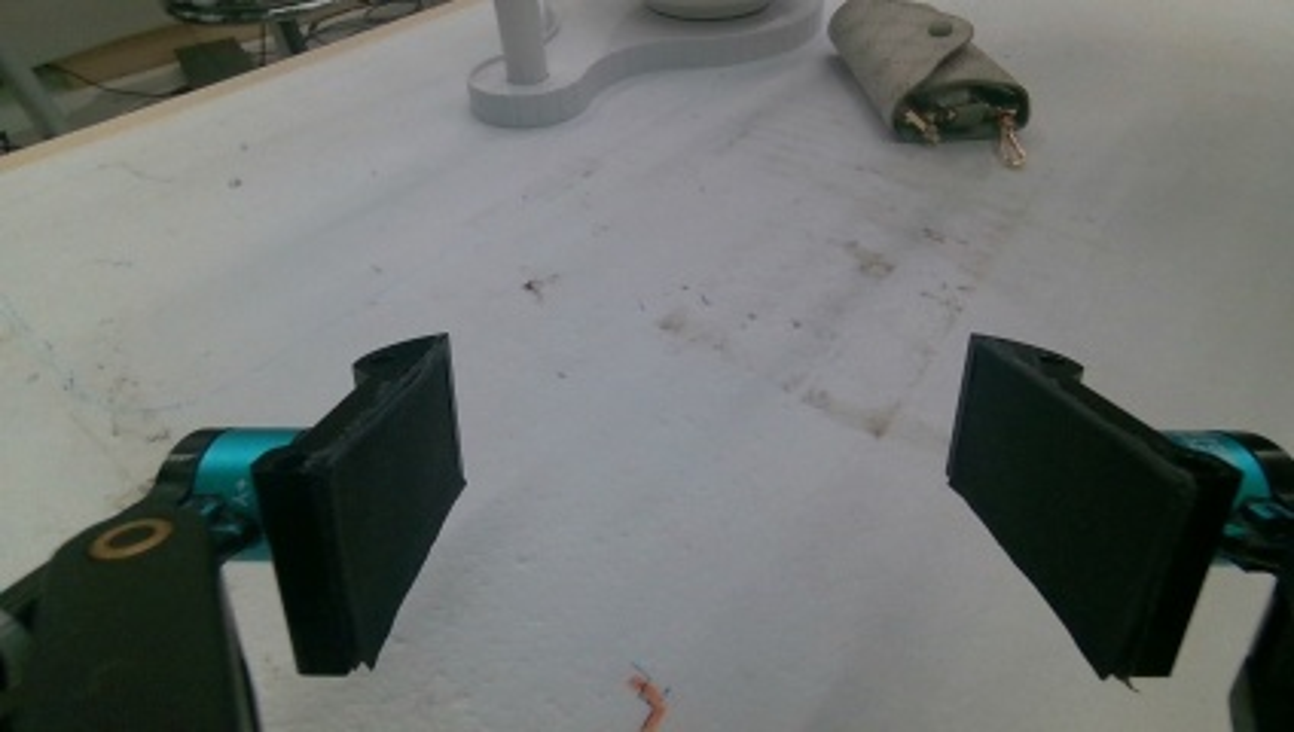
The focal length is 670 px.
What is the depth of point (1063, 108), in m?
0.314
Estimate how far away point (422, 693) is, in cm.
13.2
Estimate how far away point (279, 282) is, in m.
0.229
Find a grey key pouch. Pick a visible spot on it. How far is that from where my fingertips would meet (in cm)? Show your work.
Where the fingertips would meet: pixel (703, 410), depth ≈ 11.4 cm
Grey key pouch: pixel (941, 89), depth ≈ 27.8 cm
Forward = object depth - fingertip depth = 27.8 - 11.4 = 16.4 cm
Right of the fingertips ≈ 11.5 cm
Down from the fingertips ≈ -12.4 cm
Distance = sqrt(forward^2 + right^2 + down^2) = sqrt(16.4^2 + 11.5^2 + (-12.4)^2) = 23.6 cm
